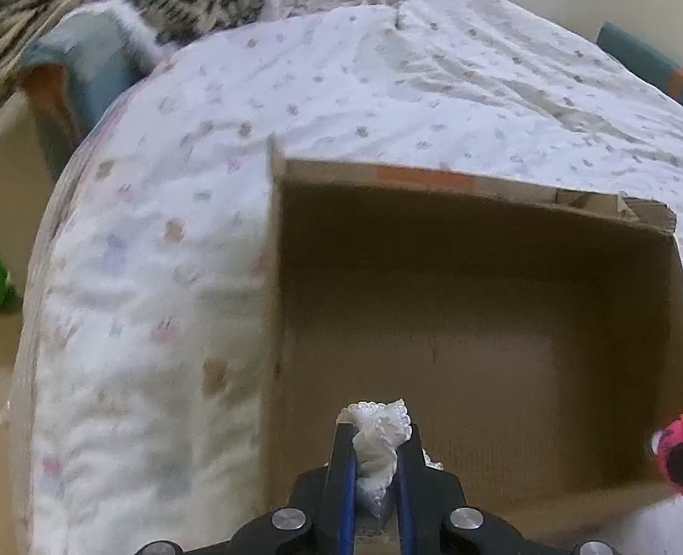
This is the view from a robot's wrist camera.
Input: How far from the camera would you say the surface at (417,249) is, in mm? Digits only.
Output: 285
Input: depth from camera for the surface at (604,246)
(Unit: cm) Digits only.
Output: 26.7
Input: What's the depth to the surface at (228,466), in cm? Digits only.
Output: 25.5
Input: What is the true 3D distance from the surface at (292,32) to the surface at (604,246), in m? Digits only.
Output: 0.763
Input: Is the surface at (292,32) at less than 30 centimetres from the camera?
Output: no
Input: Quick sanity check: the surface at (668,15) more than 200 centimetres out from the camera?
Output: no
